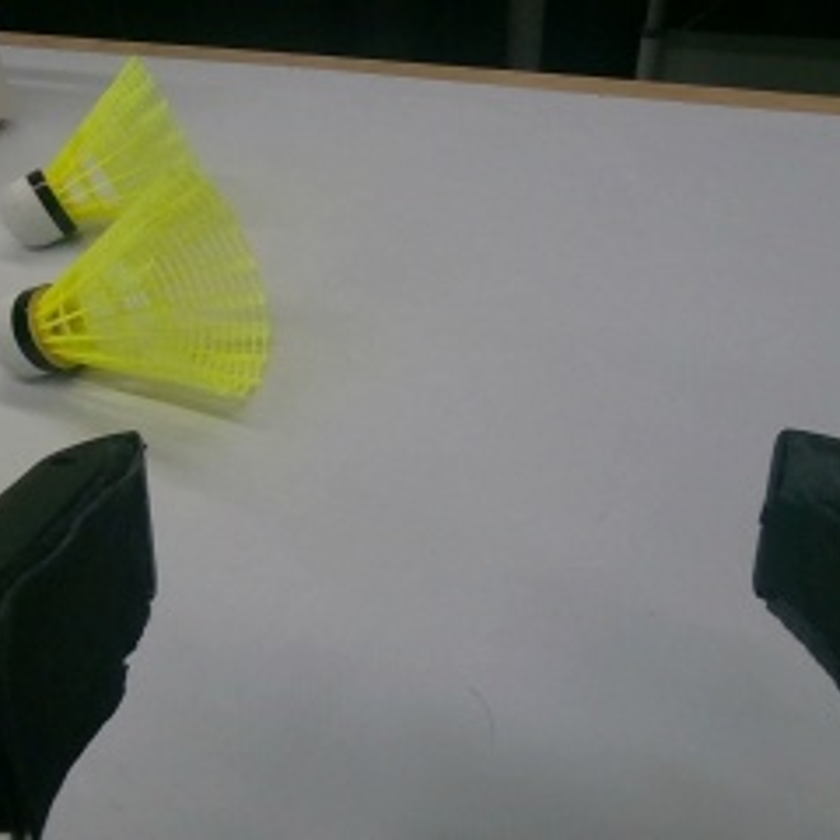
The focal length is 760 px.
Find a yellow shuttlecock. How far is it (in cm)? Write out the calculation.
Position in the image: (124, 148)
Edge pixels: (4, 215), (168, 108)
Span in pixels = √((168 - 4)² + (215 - 108)²) = 196 px
True span ≈ 7.8 cm
Depth = focal length · true span / span in pixels = 760 · 7.8 / 196 = 30.2 cm
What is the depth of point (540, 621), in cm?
16.1
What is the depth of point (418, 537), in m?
0.180
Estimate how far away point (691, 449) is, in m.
0.199
